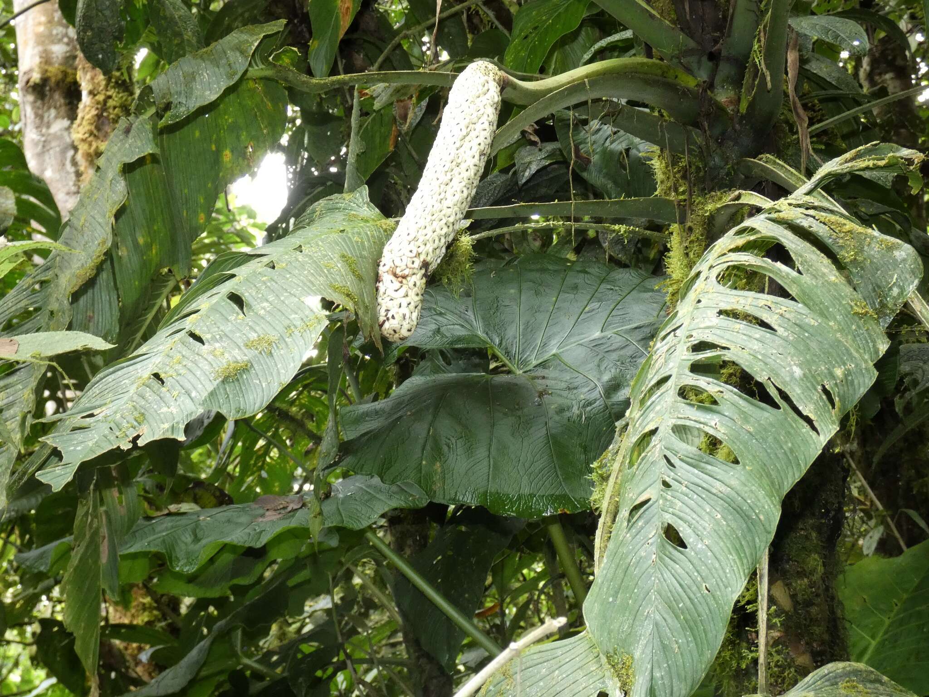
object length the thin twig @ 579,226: 20.3 cm
